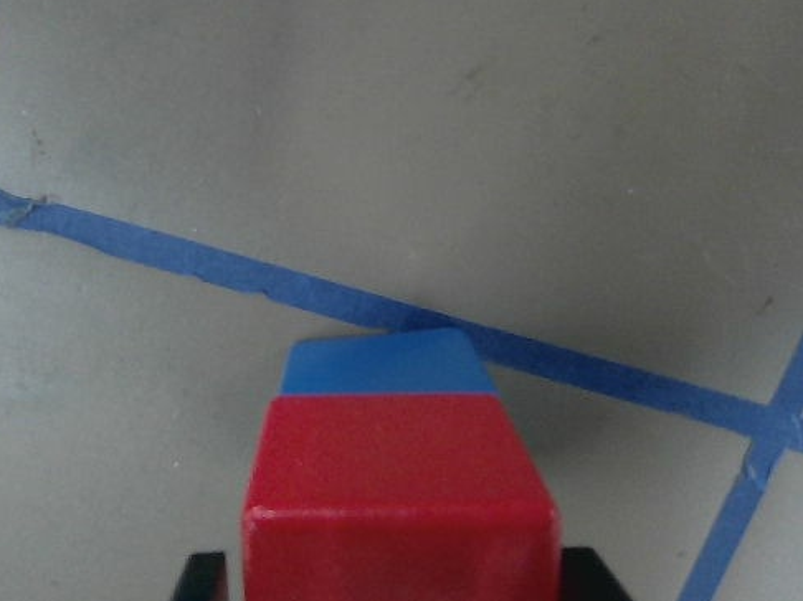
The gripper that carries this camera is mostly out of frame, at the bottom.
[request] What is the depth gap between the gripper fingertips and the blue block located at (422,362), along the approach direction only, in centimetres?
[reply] 2.9 cm
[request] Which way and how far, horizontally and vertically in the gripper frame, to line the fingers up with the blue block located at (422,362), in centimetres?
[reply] Right 0.9 cm, up 4.3 cm
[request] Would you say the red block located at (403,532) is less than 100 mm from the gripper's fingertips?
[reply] Yes
